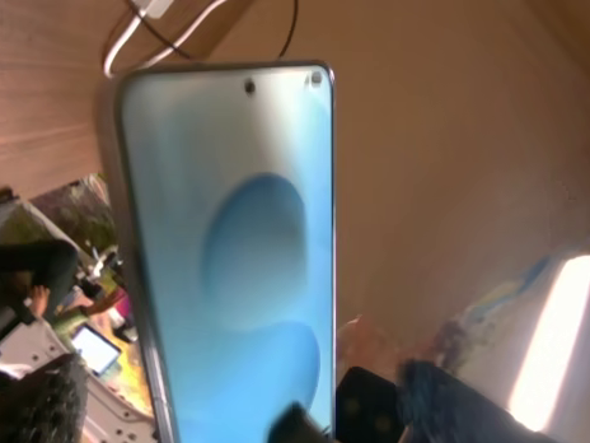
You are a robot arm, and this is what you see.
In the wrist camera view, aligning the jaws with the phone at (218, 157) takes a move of 6mm left and 47mm up.
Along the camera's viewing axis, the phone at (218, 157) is 91mm out.
